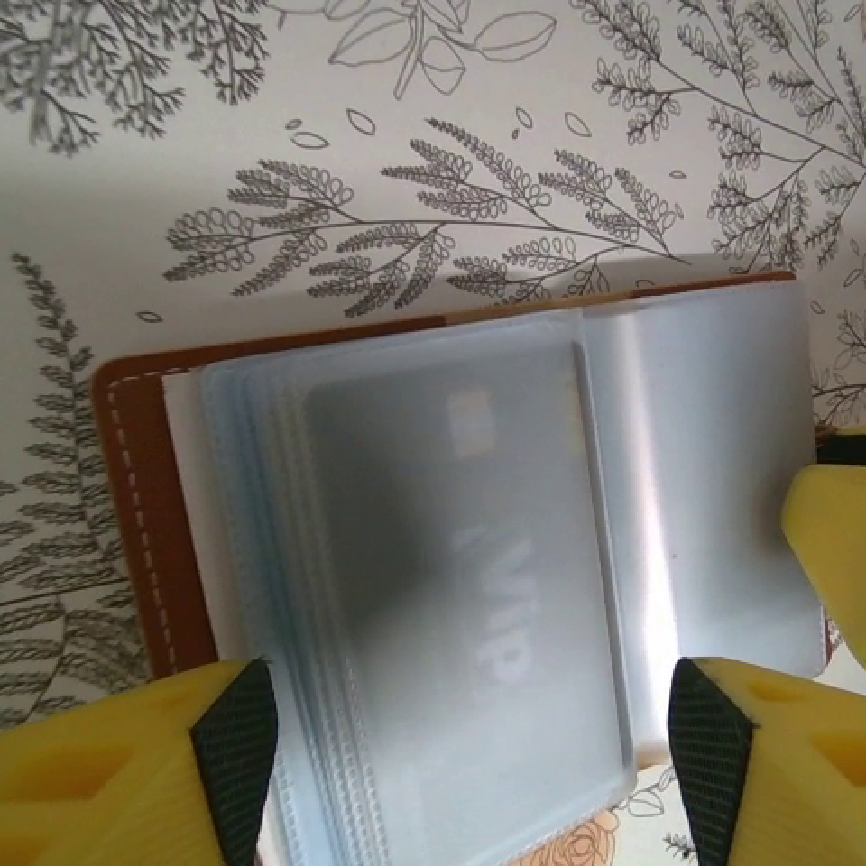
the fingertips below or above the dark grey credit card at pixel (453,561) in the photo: below
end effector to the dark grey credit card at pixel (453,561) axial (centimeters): 3
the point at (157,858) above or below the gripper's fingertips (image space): below
